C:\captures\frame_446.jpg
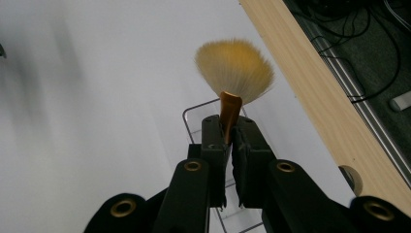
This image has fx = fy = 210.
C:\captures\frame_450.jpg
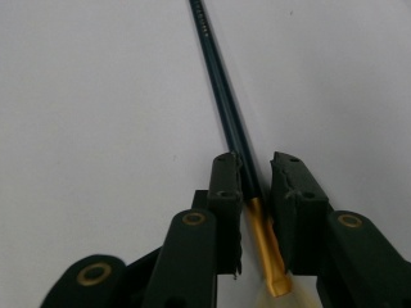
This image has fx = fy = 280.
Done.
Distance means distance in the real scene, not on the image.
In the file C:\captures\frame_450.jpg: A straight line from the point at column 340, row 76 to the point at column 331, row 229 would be 80mm long.
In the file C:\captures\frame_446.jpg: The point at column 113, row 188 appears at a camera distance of 280mm.
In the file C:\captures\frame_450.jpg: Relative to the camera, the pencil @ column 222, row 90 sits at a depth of 117mm.
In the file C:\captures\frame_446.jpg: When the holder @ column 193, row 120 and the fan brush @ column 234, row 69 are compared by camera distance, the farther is the holder.
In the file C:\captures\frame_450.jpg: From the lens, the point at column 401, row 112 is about 110mm away.
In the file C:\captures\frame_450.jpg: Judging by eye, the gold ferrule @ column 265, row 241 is 89mm from the camera.
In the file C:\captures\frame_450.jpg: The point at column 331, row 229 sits 61mm from the camera.
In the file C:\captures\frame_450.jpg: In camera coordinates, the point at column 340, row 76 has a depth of 116mm.
